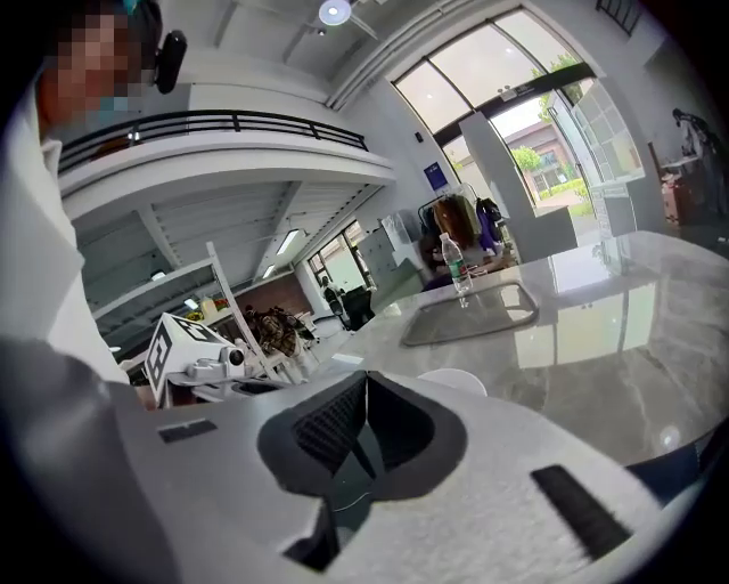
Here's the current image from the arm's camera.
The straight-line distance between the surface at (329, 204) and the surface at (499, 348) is 4185 mm.
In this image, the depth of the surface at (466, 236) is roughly 2595 mm.
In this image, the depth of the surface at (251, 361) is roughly 1156 mm.
